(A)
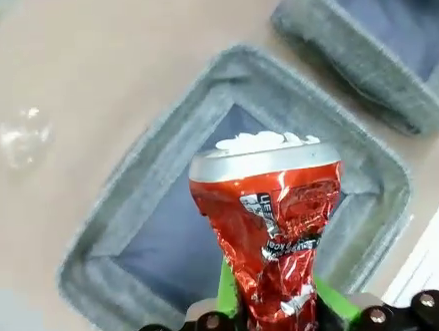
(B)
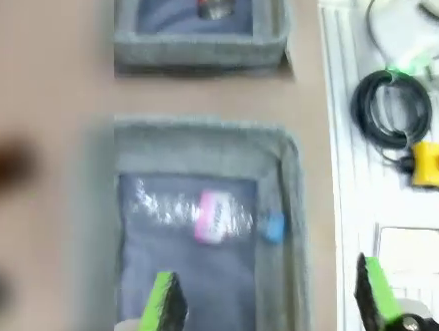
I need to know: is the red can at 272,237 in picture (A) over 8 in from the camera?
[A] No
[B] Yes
[A]
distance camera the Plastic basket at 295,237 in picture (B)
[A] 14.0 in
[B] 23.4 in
[A]
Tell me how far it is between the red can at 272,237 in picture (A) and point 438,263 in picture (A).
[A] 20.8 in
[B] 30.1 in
[A]
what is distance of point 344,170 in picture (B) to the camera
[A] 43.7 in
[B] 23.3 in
[B]
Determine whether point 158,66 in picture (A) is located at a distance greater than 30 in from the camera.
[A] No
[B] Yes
[A]
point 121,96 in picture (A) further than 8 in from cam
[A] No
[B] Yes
[B]
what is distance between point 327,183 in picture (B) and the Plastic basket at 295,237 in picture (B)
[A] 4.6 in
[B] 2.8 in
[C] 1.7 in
[A]
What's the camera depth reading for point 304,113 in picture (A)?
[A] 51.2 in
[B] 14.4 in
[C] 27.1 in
[B]
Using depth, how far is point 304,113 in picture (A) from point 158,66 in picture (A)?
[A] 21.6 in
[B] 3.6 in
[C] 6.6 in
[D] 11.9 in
[C]
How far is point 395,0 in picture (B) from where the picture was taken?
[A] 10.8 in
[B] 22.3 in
[B]
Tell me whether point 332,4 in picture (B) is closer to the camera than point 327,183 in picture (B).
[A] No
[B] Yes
[A]
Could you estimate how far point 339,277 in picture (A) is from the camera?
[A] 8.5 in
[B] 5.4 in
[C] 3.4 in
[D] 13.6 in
[D]
